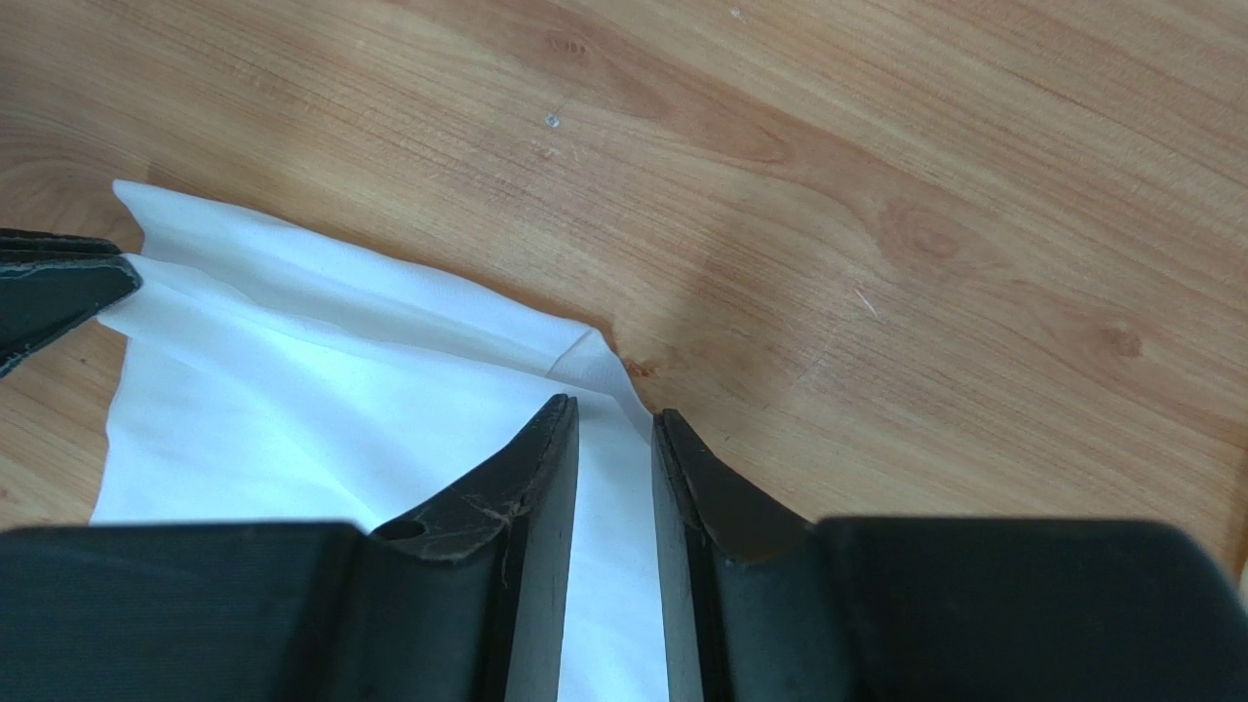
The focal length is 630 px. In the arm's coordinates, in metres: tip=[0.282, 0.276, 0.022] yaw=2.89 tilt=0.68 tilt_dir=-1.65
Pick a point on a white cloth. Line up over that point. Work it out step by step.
White cloth: pixel (335, 371)
Going straight down, the gripper lands at: (616, 414)
Gap right in the picture ≈ -0.075 m
Gap up in the picture ≈ 0.009 m
Picture right, in the arm's axes = (cos(yaw), sin(yaw)) = (cos(2.89), sin(2.89)) = (-0.969, 0.249)
Picture up, in the arm's axes = (-sin(yaw), cos(yaw)) = (-0.249, -0.969)
Move = gap right * picture right + gap up * picture up = -0.075 * (-0.969, 0.249) + 0.009 * (-0.249, -0.969) = (0.070, -0.027) m
Goal = tip + move = (0.282, 0.276) + (0.070, -0.027) = (0.352, 0.249) m
Distance to move = sqrt(0.070^2 + (-0.027)^2) = 0.075 m
Lined up before the move (within 0.02 m)? 0.075 >= 0.02, so no
